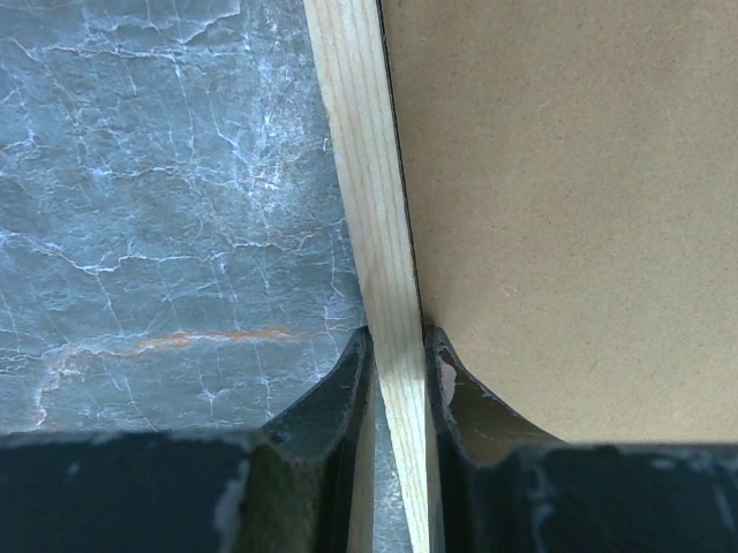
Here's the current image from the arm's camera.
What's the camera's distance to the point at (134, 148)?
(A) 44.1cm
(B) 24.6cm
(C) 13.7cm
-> (C)
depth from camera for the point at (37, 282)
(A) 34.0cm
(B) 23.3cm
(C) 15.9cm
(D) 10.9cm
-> (C)
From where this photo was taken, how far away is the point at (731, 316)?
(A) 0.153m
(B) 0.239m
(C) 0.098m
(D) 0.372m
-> (A)
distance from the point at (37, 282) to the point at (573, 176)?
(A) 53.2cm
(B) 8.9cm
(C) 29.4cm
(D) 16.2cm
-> (D)
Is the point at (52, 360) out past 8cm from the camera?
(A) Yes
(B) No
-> (A)
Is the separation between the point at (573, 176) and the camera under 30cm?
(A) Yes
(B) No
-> (A)
